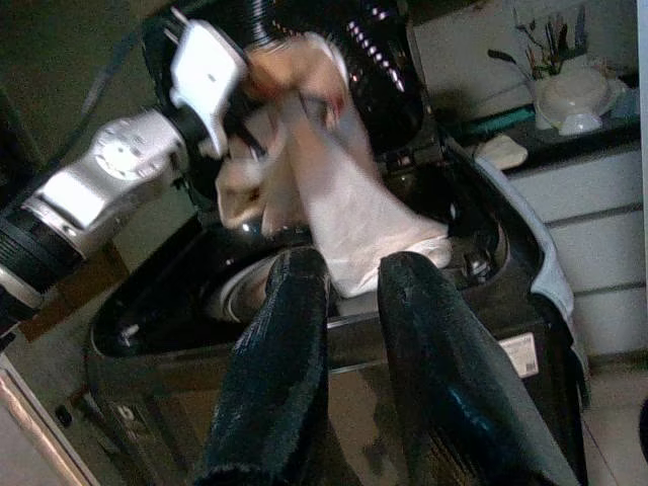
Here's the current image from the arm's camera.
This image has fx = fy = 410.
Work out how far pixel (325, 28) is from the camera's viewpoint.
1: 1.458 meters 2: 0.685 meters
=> 2
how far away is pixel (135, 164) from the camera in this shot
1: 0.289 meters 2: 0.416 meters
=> 1
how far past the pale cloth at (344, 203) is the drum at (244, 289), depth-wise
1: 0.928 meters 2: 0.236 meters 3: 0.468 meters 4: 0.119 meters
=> 2
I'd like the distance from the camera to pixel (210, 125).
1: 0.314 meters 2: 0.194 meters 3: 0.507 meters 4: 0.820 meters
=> 1
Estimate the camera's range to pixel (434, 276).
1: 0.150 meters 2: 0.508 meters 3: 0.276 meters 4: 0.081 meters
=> 4
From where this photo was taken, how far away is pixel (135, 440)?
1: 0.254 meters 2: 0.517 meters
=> 2
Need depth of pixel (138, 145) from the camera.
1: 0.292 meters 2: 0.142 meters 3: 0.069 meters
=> 1
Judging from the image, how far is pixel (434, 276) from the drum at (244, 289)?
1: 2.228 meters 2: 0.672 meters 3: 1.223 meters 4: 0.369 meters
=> 2
